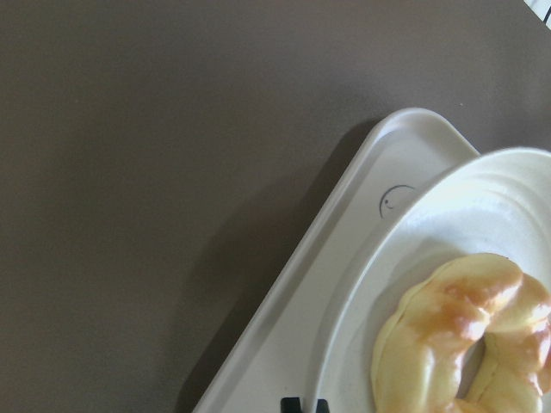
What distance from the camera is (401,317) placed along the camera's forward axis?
18.4cm

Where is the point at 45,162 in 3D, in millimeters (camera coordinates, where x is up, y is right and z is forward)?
(19, -92, 159)

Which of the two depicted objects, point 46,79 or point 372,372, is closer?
point 46,79

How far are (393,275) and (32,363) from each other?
15.9cm

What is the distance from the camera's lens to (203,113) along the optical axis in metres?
0.18

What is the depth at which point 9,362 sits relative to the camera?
0.507ft

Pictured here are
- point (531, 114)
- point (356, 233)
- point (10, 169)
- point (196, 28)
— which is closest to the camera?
point (10, 169)

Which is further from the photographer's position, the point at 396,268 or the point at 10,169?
the point at 396,268

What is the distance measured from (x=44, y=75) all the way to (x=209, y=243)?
0.10 meters

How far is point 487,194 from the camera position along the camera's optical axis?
0.633ft

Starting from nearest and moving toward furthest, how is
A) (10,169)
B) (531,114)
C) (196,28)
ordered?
(10,169), (196,28), (531,114)

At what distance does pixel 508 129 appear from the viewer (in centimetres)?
25.3

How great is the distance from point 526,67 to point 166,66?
229 millimetres

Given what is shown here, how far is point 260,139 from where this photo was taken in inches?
7.58

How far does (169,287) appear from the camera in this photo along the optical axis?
0.18m

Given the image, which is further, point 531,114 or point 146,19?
point 531,114

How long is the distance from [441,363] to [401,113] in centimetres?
12.4

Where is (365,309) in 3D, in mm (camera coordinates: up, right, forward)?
(-48, 43, 190)

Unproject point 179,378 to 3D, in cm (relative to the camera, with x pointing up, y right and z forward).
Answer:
(-7.5, -4.3, 17.8)

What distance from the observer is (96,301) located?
16.6 centimetres

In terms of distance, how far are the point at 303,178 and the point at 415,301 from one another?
0.08m

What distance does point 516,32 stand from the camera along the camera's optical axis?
10.09 inches
